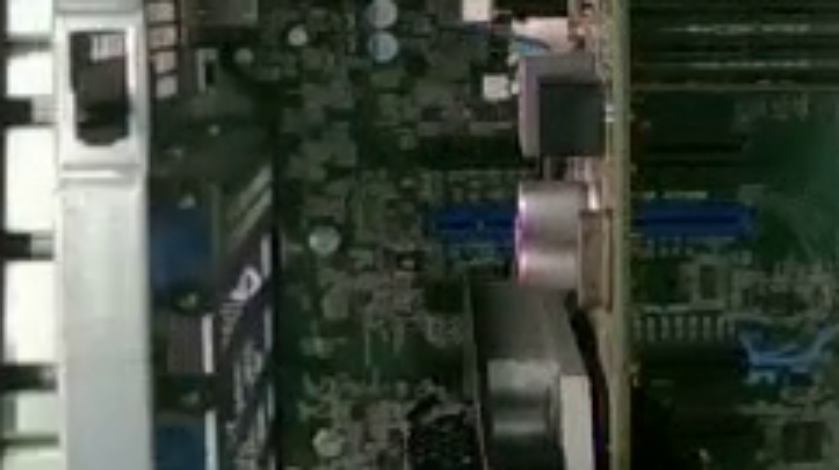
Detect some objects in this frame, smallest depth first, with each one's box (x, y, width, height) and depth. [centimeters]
blue plastic part: [150, 205, 62, 94]; 28.0 cm
blue plastic part: [738, 331, 101, 55]; 38.8 cm
blue plastic part: [432, 198, 323, 49]; 39.3 cm

